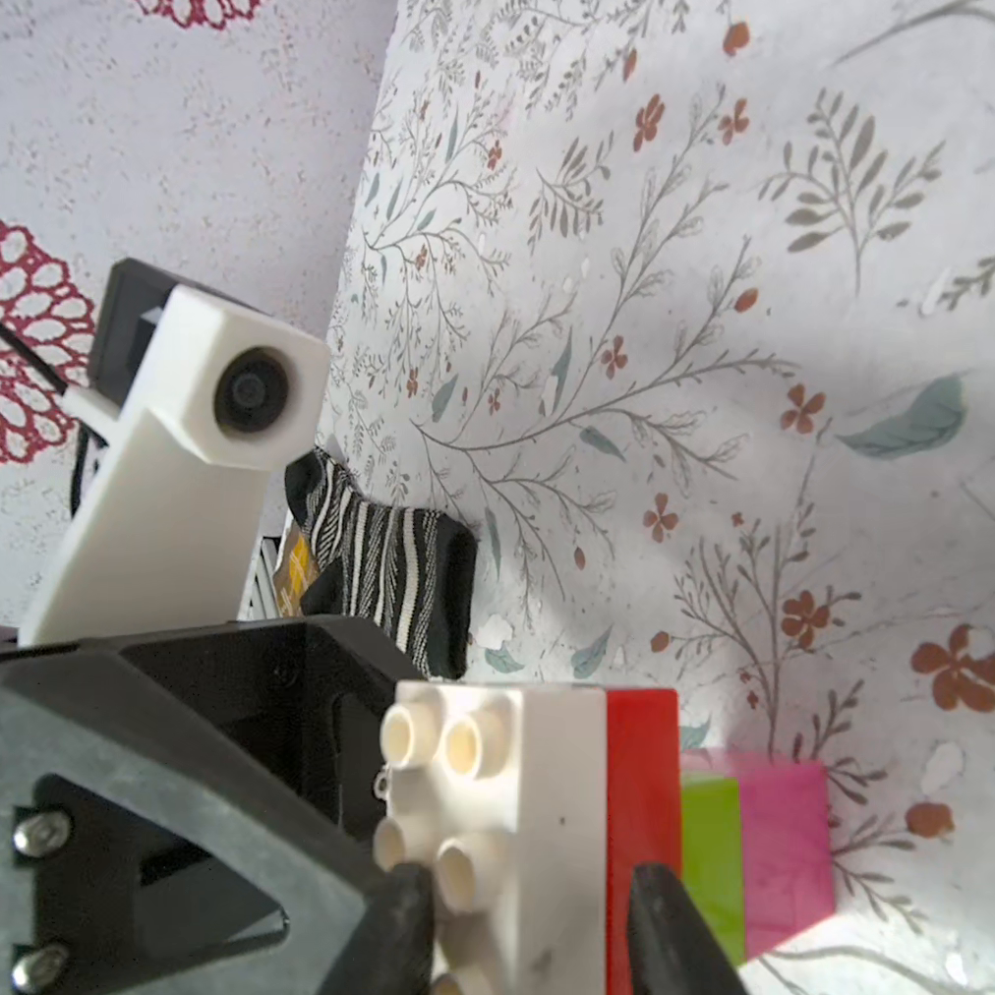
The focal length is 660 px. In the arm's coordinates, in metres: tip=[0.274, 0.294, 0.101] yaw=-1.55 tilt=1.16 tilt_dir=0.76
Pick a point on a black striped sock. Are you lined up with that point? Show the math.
Black striped sock: at (393, 558)
Going straight down, the gripper lands at: (881, 850)
Offset right in the image ≈ -0.257 m
Offset up in the image ≈ 0.109 m
Image right, in the arm's axes = (cos(yaw), sin(yaw)) = (cos(-1.55), sin(-1.55)) = (0.021, -1.000)
Image up, in the arm's axes = (-sin(yaw), cos(yaw)) = (1.000, 0.021)
Move = offset right × image right + offset up × image up = -0.257 × (0.021, -1.000) + 0.109 × (1.000, 0.021) = (0.104, 0.259) m
Goal = tip + move = (0.274, 0.294) + (0.104, 0.259) = (0.378, 0.553) m
Distance to move = √(0.104² + 0.259²) = 0.279 m
Lined up (within 0.02 m)? 0.279 ≥ 0.02, so no
